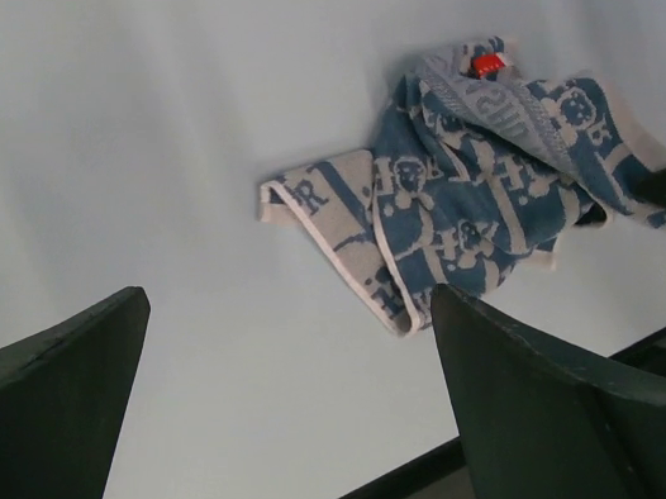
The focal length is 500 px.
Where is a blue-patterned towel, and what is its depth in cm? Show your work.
Location: (479, 170)
Opposite edges: (420, 57), (504, 279)
Span in pixels = sqrt((504 - 420)^2 + (279 - 57)^2) = 237 px
Real span ≈ 17.3 cm
Depth = focal length * real span / span in pixels = 500 * 17.3 / 237 = 36.5 cm
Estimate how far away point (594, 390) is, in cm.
7.3
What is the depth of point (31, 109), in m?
0.295
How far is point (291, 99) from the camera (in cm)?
33.2
